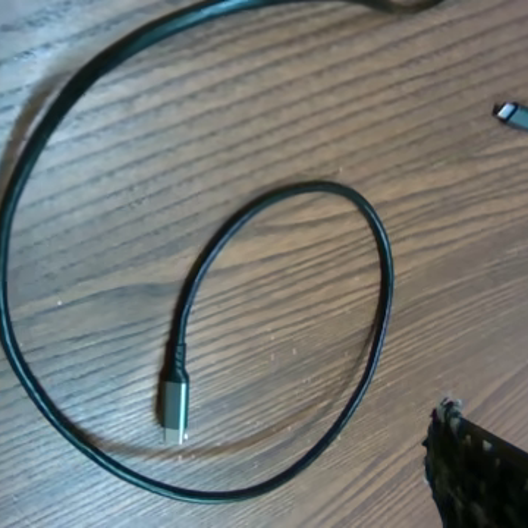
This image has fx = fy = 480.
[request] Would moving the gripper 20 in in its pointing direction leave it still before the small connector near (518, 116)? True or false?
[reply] False
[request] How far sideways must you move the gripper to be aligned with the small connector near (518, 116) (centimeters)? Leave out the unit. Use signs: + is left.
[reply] -17.3
